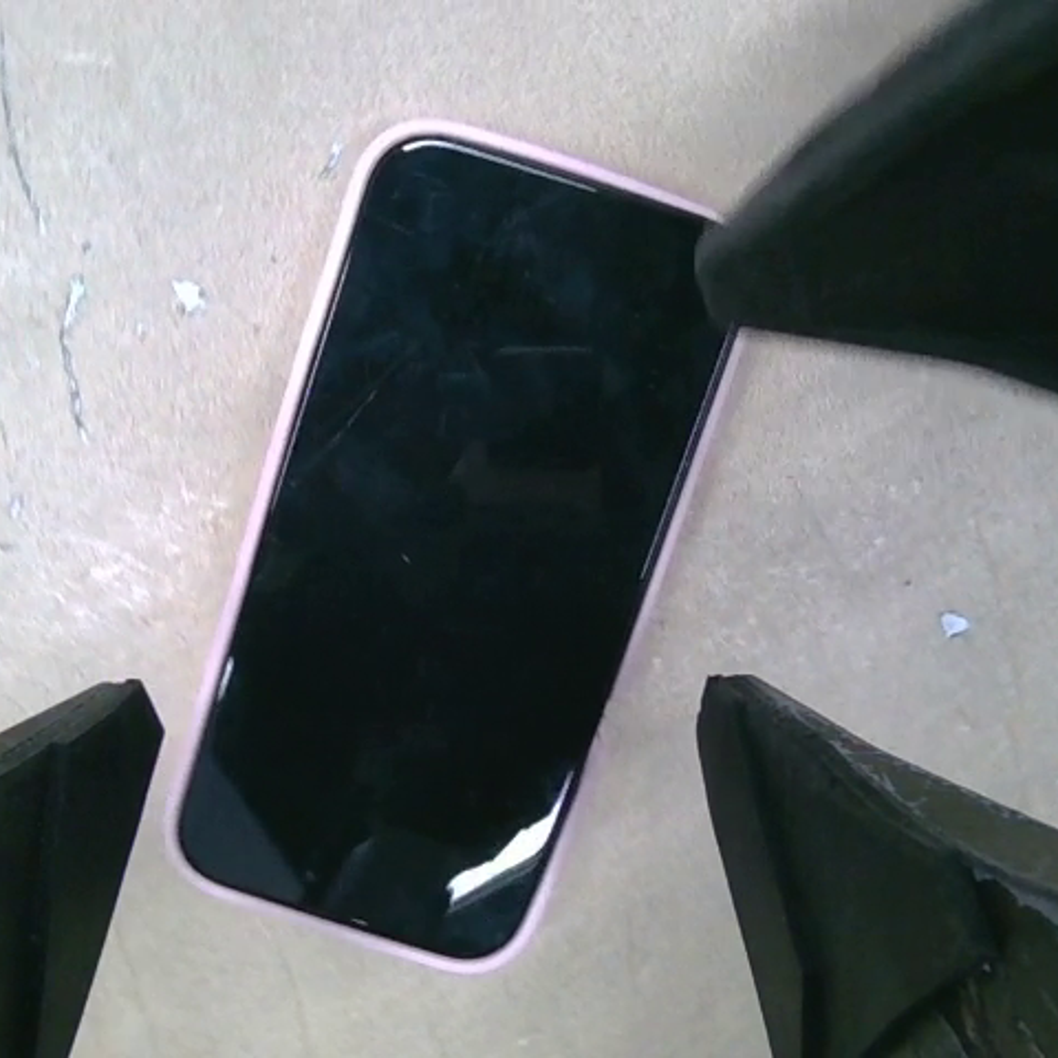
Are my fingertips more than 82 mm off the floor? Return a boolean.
false

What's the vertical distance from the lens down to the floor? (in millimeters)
184 mm

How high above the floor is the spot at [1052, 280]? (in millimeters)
104 mm

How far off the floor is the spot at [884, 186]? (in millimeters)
104 mm

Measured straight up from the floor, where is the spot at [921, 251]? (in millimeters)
101 mm

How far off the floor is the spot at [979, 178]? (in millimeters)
108 mm

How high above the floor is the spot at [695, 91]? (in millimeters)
0 mm

